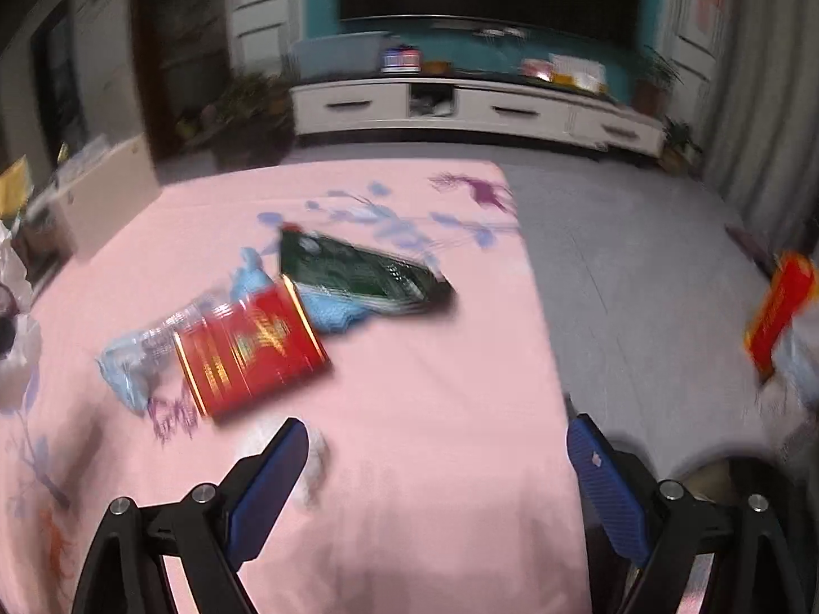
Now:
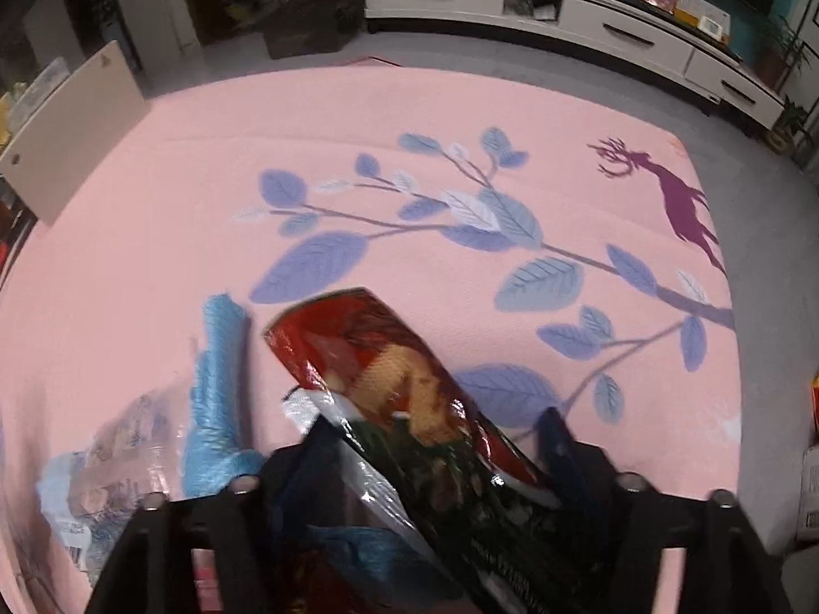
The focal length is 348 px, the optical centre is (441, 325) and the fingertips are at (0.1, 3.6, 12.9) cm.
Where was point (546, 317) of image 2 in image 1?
[397, 239]
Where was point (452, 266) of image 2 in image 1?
[353, 230]
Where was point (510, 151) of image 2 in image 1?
[383, 189]
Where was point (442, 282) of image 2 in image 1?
[348, 236]
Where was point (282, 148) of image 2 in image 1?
[263, 203]
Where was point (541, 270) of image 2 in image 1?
[394, 226]
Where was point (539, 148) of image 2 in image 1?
[399, 185]
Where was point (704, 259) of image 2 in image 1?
[498, 211]
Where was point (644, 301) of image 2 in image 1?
[453, 230]
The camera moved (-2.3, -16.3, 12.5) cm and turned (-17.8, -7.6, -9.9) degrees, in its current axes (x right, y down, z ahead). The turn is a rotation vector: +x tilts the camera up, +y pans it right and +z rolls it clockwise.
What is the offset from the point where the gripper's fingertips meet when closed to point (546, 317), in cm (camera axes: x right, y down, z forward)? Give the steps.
Match in image 1: (397, 239)
Lens distortion: small
Without the rotation = (397, 239) rotated by (17.8, 7.6, 9.9) degrees = (468, 108)
Shift in y = 108 − 317 = -209 px
Pixels from centre = 108 − 325 = -217 px
Depth = (focal length × move down − pixels from centre × move ahead) / shift = (348 × (-16.3) − (-217) × 12.5) / (-209) = (-5672.4 − (-2712.5)) / (-209) = -2959.9 / (-209) = 14.2 cm
Right of the camera = (x − centre x) × depth / focal length = (546 − 441) × 14.2 / 348 = 4.3 cm
Down from the camera = (y − centre y) × depth / focal length = (317 − 325) × 14.2 / 348 = -0.3 cm
Offset = (right, down, depth) − fingertips = (4.3, -0.3, 14.2) − (0.1, 3.6, 12.9) = (4.2, -3.9, 1.3) cm
If I closed now, would that point be between the fingertips? no
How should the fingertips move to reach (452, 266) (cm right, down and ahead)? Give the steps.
Match in image 1: (353, 230)
Lens distortion: too large to triangulate
Estimated depth ≈ 14.7 cm
Right of the camera = (x − centre x) × depth / focal length = (452 − 441) × 14.7 / 348 = 0.5 cm
Down from the camera = (y − centre y) × depth / focal length = (266 − 325) × 14.7 / 348 = -2.5 cm
Offset = (right, down, depth) − fingertips = (0.5, -2.5, 14.7) − (0.1, 3.6, 12.9) = (0.4, -6.1, 1.8) cm
If I closed now, would that point be between the fingertips? no
